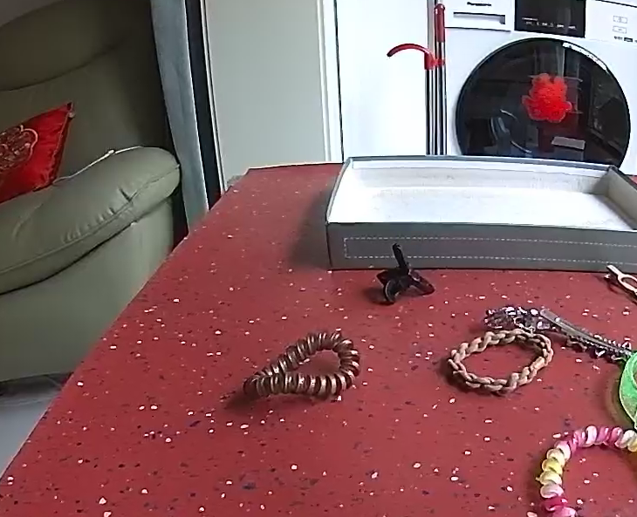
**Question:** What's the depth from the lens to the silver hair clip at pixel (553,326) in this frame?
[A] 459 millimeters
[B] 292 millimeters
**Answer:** B

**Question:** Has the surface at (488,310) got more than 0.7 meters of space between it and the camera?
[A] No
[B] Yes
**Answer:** A

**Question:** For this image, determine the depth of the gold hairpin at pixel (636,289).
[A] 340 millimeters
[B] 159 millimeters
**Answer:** A

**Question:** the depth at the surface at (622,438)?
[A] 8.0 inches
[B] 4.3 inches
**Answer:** A

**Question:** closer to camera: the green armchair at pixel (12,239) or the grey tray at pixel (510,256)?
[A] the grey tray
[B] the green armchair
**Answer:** A

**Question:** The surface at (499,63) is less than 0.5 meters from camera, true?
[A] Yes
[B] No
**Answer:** B

